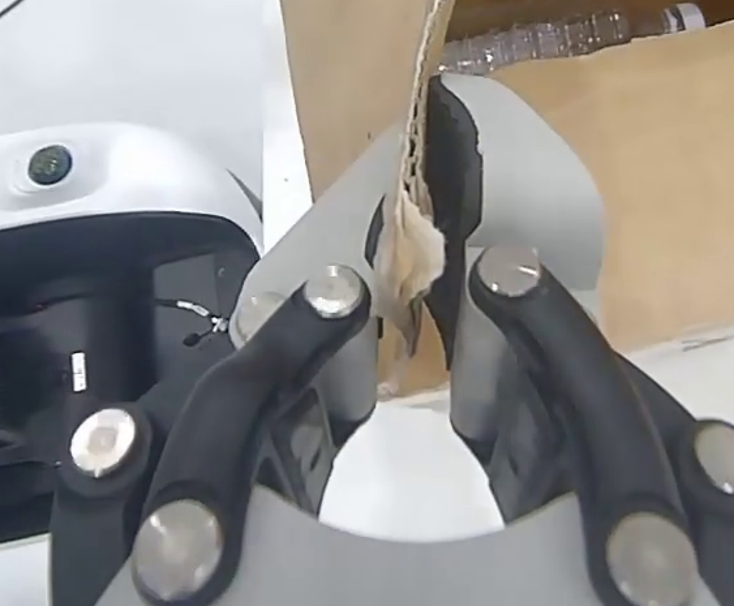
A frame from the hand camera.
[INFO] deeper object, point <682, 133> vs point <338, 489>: Point <338, 489>.
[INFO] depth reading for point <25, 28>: 1165 mm.
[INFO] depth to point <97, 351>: 756 mm.
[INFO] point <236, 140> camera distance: 1054 mm.
